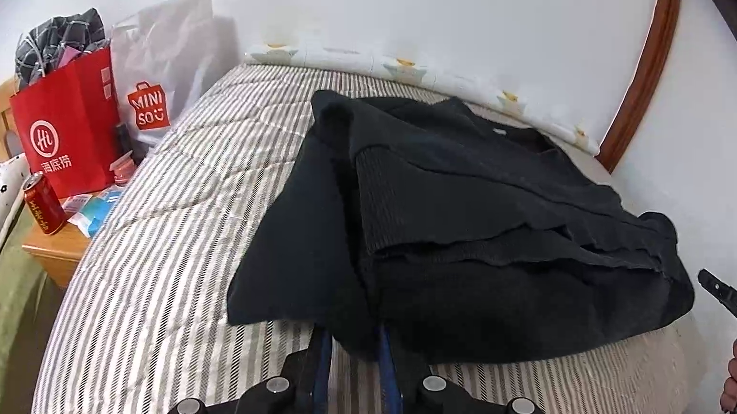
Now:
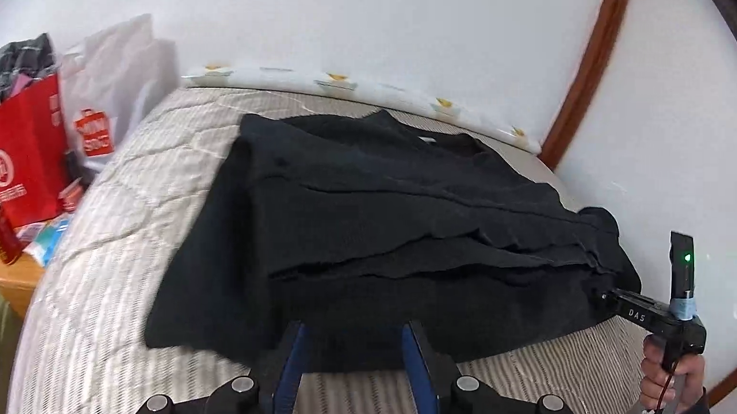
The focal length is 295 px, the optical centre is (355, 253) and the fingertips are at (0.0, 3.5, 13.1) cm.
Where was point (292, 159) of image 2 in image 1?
[386, 134]
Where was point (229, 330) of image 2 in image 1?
[322, 309]
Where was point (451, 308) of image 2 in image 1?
[539, 304]
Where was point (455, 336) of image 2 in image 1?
[541, 334]
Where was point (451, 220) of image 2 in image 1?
[540, 213]
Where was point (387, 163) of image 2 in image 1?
[468, 151]
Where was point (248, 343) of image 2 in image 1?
[345, 323]
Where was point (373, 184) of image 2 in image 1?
[468, 168]
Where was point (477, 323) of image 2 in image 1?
[560, 321]
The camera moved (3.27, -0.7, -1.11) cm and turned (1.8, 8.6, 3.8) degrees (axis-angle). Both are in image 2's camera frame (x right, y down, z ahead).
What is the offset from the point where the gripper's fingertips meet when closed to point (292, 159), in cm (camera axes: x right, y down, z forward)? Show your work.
Same point in image 1: (386, 134)
Lens distortion: too large to triangulate
Depth ≈ 25.5 cm
Right of the camera ≈ -5.7 cm
Down from the camera ≈ -8.6 cm
From the fingertips = (right, down, depth) − fingertips = (-5.7, -8.6, 25.5) − (0.0, 3.5, 13.1) = (-5.7, -12.1, 12.4) cm
Between the fingers? no
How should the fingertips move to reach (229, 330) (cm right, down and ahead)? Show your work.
Same point in image 1: (322, 309)
Lens distortion: too large to triangulate
Depth ≈ 16.1 cm
Right of the camera ≈ -7.5 cm
Down from the camera ≈ 4.6 cm
From the fingertips = (right, down, depth) − fingertips = (-7.5, 4.6, 16.1) − (0.0, 3.5, 13.1) = (-7.5, 1.1, 3.0) cm
Between the fingers? no
